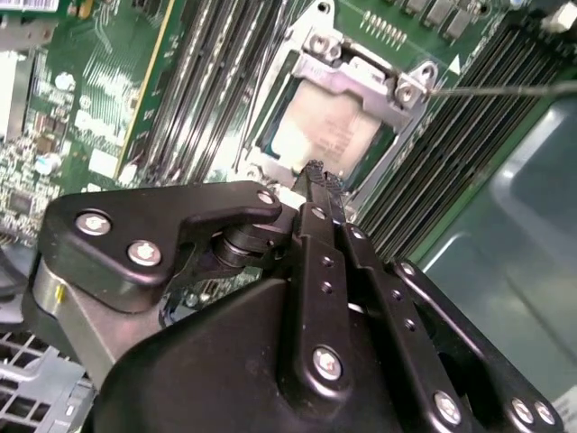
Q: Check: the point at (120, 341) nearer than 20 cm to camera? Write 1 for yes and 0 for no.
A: 1
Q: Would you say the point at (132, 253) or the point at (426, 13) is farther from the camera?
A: The point at (426, 13)
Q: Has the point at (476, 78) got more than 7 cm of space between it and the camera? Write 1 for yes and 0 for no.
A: 1
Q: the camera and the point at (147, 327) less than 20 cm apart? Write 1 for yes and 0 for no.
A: 1
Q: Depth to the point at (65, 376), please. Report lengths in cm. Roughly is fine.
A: 22 cm
